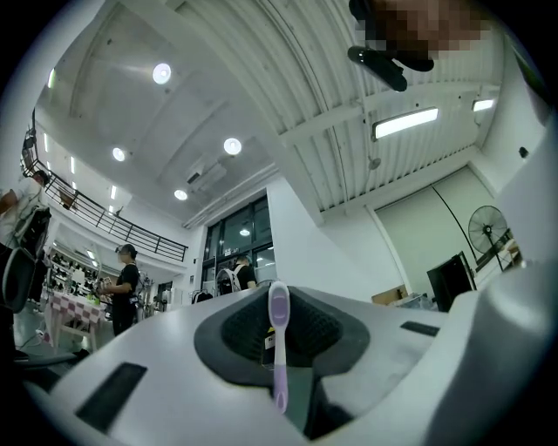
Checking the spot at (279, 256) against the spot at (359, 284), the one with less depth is the spot at (359, 284).
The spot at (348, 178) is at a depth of 2.20 meters.
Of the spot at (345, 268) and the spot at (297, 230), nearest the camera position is the spot at (345, 268).
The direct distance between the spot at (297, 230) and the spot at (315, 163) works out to 1.68 meters.
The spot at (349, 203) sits 2.72 meters from the camera.
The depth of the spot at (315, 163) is 1.90 meters.
